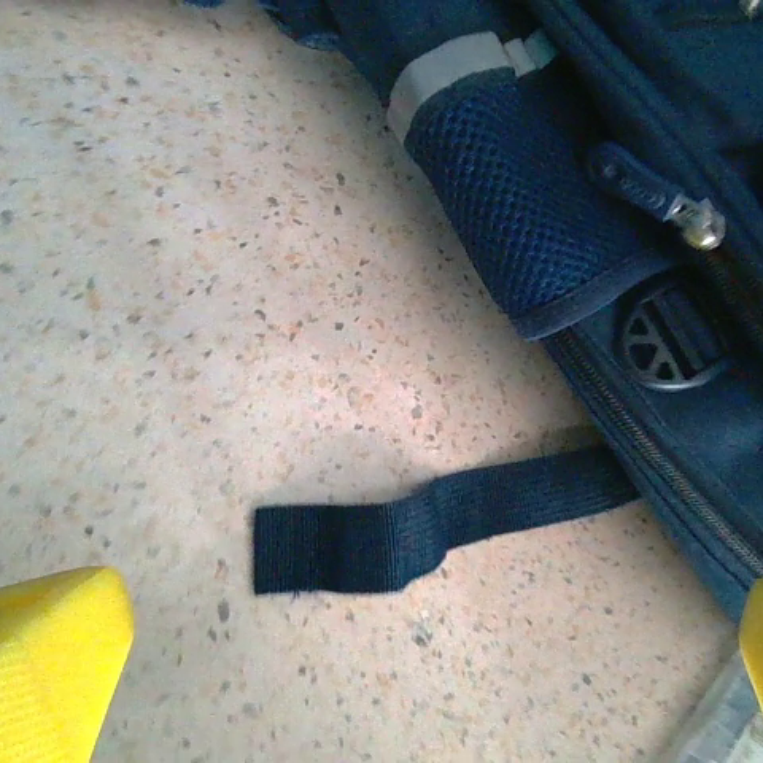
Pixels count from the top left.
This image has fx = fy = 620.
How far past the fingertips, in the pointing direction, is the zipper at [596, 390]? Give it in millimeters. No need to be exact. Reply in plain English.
That'd be 115 mm.
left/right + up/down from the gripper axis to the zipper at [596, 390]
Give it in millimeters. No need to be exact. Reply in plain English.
It's 53 mm right and 23 mm down in the gripper's frame.
